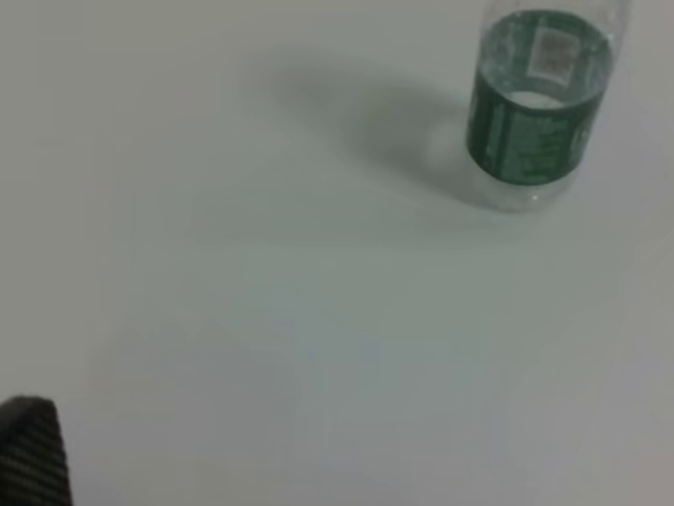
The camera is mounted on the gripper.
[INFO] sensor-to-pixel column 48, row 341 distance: 38.1 cm
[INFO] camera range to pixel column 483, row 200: 43.4 cm
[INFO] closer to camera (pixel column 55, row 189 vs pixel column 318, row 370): Pixel column 318, row 370
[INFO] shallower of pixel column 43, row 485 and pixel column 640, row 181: Pixel column 43, row 485
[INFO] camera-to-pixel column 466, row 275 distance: 40.6 cm
